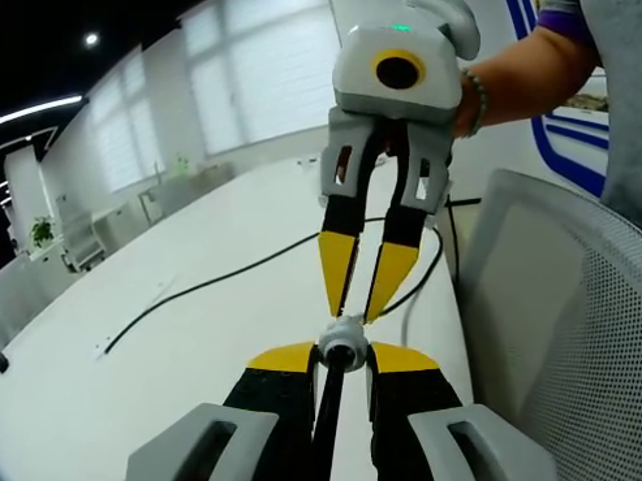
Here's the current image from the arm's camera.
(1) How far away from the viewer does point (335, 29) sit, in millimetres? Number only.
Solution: 1924
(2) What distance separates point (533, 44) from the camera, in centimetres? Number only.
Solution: 18.3
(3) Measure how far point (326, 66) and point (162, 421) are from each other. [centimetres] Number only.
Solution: 258.9
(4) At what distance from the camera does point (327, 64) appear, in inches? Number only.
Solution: 82.6
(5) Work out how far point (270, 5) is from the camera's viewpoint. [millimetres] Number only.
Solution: 1927
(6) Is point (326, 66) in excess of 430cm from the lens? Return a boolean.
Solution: false
